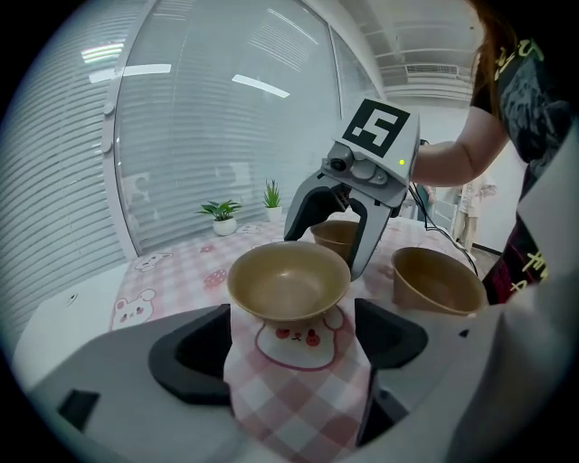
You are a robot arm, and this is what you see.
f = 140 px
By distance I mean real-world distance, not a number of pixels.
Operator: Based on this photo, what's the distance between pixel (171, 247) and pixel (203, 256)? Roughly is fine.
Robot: ~0.14 m
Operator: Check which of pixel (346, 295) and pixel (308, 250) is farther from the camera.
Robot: Pixel (346, 295)
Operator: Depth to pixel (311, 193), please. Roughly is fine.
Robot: ~0.17 m
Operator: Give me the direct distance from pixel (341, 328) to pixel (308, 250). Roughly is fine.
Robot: ~0.09 m
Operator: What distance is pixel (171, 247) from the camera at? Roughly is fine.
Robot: ~0.29 m
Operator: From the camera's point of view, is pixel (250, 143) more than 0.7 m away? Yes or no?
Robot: No
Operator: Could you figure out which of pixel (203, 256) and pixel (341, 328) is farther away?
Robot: Pixel (203, 256)
